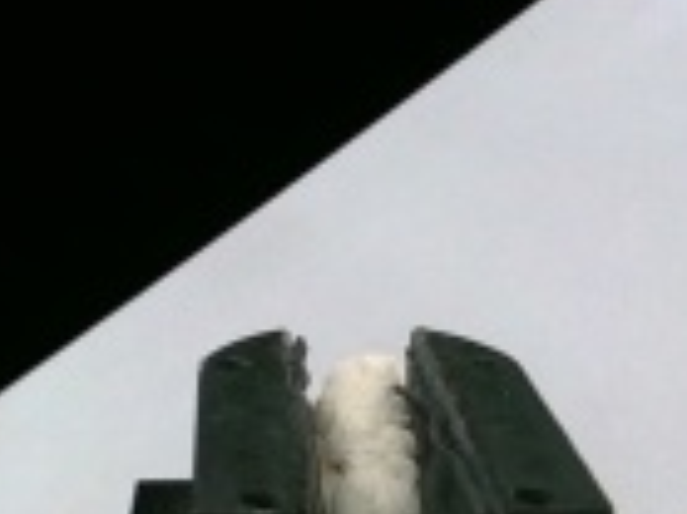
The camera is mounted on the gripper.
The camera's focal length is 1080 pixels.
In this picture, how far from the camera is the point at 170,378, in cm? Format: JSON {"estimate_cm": 45.6}
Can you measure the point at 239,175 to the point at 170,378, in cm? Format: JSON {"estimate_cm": 66.9}
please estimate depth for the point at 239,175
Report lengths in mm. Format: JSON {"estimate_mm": 1112}
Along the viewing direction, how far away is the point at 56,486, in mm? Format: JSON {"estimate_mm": 428}
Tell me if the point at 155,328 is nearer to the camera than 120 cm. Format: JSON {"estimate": true}
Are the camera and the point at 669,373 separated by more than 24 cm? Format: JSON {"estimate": true}
